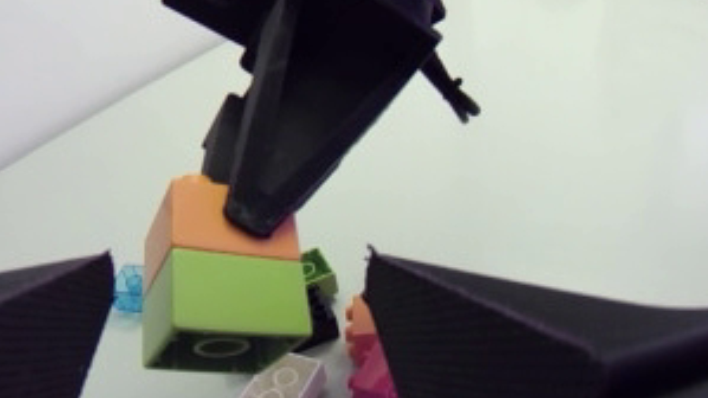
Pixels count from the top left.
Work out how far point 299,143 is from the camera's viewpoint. Point 299,143 sits about 5.3 in away.
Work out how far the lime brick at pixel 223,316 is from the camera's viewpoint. The lime brick at pixel 223,316 sits about 4.3 in away.
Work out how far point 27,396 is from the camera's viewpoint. Point 27,396 sits about 2.8 in away.
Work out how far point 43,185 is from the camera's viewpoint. Point 43,185 sits about 21.5 in away.
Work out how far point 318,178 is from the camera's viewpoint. Point 318,178 sits about 5.3 in away.
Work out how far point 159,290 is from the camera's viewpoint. Point 159,290 sits about 4.5 in away.
